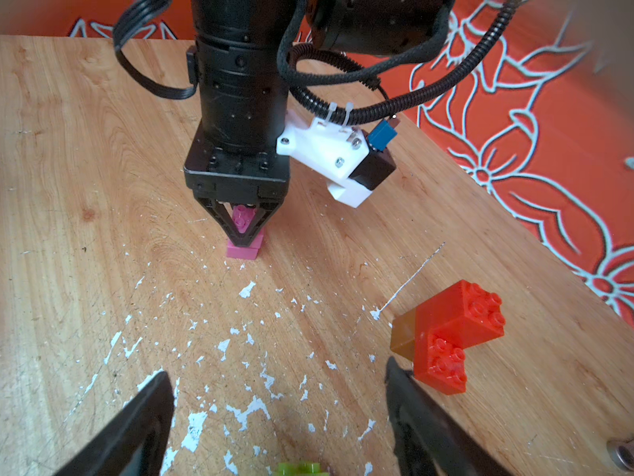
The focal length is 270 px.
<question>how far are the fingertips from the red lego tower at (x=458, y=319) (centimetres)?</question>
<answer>17.3 cm.</answer>
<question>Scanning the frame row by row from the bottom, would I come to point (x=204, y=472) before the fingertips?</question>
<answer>Yes.</answer>
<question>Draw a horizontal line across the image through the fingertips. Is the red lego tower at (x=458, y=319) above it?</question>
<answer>Yes.</answer>
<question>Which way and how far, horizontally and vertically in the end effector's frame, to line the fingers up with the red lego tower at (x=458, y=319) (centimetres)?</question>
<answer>13.5 cm right and 5.8 cm down.</answer>
